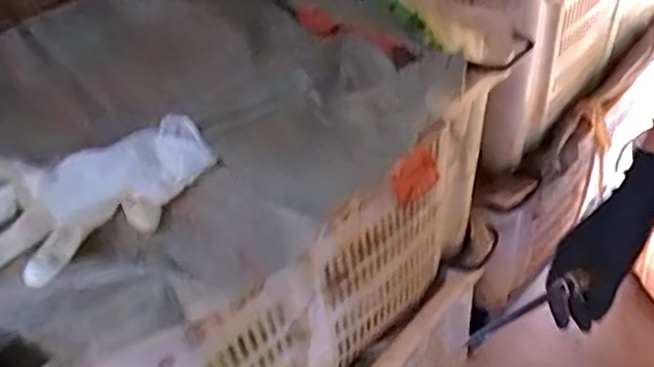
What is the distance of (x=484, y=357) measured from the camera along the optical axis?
130.4 centimetres

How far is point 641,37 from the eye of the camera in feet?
3.894

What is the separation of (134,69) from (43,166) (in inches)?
11.71

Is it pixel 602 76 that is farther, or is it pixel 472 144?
pixel 602 76

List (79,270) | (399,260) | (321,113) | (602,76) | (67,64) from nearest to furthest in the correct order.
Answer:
1. (79,270)
2. (321,113)
3. (399,260)
4. (67,64)
5. (602,76)

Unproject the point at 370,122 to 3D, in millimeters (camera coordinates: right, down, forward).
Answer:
(40, -55, 554)

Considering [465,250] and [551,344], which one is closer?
[465,250]

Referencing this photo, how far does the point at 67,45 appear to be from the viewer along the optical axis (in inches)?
30.72

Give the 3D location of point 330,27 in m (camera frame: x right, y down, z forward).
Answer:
(0.006, -0.184, 0.725)

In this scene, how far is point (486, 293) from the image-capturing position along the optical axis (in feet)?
3.734

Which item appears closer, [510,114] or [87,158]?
[87,158]

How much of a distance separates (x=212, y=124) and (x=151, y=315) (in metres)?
0.222

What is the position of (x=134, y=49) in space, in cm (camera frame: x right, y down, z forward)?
(-24.0, -16.9, 79.8)

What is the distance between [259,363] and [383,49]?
1.151ft

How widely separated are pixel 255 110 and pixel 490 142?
0.403 m

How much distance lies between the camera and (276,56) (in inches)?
25.39

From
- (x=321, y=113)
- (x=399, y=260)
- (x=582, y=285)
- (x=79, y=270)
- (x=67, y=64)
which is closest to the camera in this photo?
(x=79, y=270)

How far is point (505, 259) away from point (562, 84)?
349 mm

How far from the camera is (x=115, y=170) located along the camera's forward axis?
1.684ft

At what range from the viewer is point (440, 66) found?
56.7 cm

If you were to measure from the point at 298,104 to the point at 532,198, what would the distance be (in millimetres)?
492

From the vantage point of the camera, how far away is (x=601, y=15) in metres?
0.922

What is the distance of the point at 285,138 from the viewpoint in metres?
0.578
